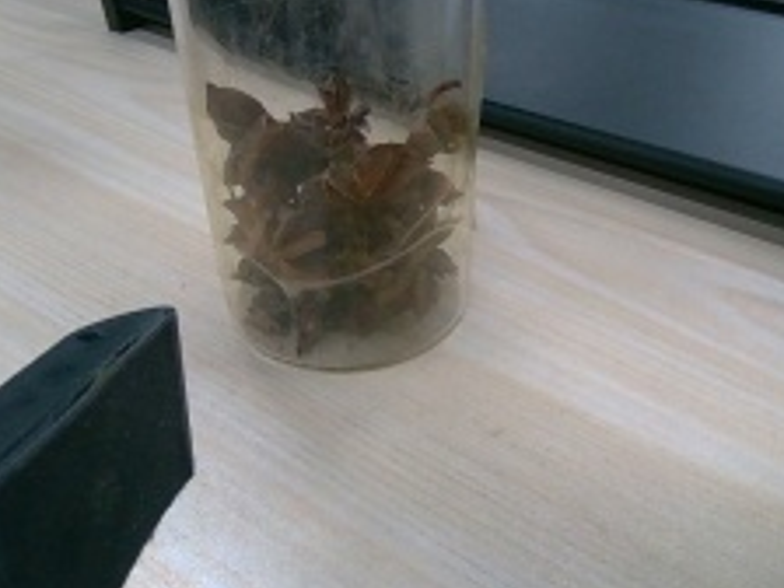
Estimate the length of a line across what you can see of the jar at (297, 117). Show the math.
Actual size ~ 6.1 cm
Endpoints: (190, 117), (477, 117)
Size in pixels = 477 - 190 = 287 px
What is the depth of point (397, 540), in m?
0.15
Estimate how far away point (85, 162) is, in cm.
26.4
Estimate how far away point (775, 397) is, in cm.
18.1
